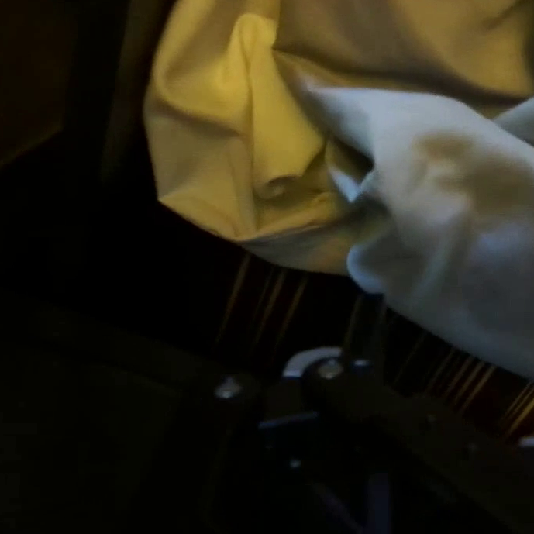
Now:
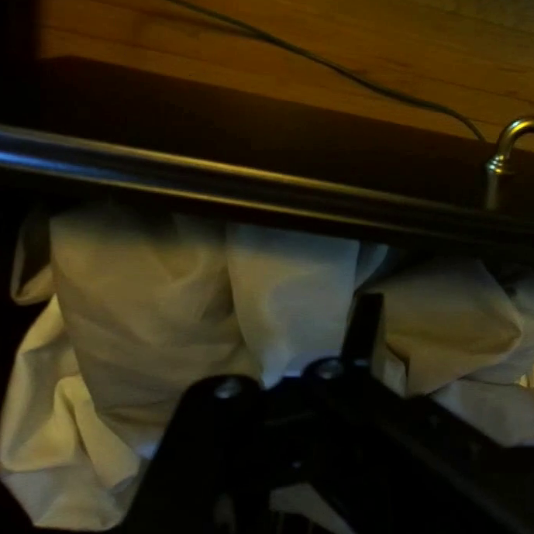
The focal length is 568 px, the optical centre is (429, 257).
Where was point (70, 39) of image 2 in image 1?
out of view
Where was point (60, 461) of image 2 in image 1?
[223, 116]
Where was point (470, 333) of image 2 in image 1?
out of view
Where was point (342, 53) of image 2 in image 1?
out of view
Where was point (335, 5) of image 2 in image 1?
out of view
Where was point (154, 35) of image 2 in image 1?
out of view
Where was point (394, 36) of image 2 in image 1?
out of view
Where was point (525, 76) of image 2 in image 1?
out of view
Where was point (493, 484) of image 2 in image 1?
on the gripper
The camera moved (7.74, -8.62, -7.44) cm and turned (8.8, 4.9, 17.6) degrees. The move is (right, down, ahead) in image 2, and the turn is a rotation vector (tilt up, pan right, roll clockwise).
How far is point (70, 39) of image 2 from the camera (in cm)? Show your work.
In image 1: out of view, so can't triangulate
Estimated depth ≈ 101.7 cm
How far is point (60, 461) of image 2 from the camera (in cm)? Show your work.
In image 1: (223, 116)
Lens distortion: small
Corrected for the turn = (223, 116) rotated by (-8.8, -4.9, -17.6) degrees = (150, 278)
Disparity in y = 278 - 461 = -183 px
Pixels from centre = 278 - 257 = 21 px
Depth = (focal length × move down - pixels from centre × move ahead) / disparity = (568 × (-8.62) - 21 × (-7.44)) / (-183) = (-4896.16 - (-156.24)) / (-183) = -4739.92 / (-183) = 25.9 cm
